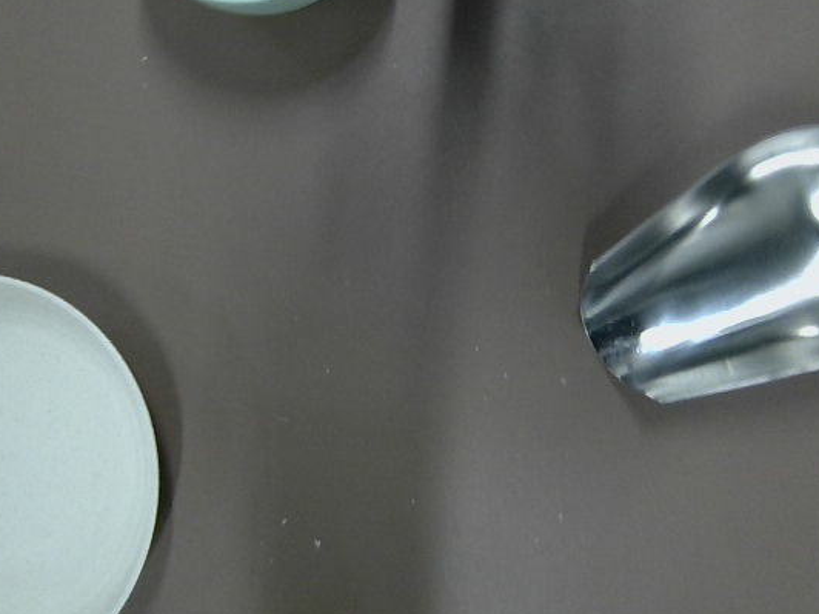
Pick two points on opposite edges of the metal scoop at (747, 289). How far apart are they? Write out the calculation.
Real size ≈ 8.9 cm
Opposite edges: (720, 167), (768, 378)
Apparent size = √((768 - 720)² + (378 - 167)²) = 216 px
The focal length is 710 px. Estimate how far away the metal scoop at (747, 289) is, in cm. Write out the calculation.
Distance = focal length × real size / apparent size = 710 × 8.9 / 216 = 29.3 cm
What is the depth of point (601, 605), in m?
0.308
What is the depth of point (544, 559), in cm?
31.3
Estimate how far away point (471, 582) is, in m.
0.315
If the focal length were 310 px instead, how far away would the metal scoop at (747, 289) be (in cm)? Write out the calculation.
Distance = focal length × real size / apparent size = 310 × 8.9 / 216 = 12.8 cm
